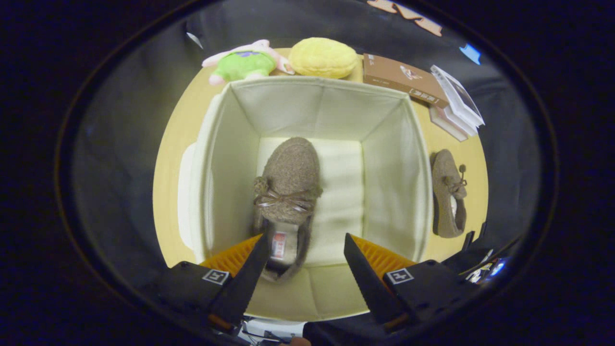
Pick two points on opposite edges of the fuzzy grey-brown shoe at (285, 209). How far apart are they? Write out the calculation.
Actual size ≈ 7.5 cm
Edge pixels: (254, 208), (313, 210)
Size in pixels = sqrt((313 - 254)^2 + (210 - 208)^2) = 59 px
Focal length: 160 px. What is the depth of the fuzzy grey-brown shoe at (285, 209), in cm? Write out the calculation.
Depth = focal length * actual size / size in pixels = 160 * 7.5 / 59 = 20.3 cm
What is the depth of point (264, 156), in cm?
26.0
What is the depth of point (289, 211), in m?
0.18
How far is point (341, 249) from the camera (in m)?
0.25
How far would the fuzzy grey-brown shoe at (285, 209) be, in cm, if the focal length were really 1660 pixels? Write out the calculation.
Depth = focal length * actual size / size in pixels = 1660 * 7.5 / 59 = 211.0 cm
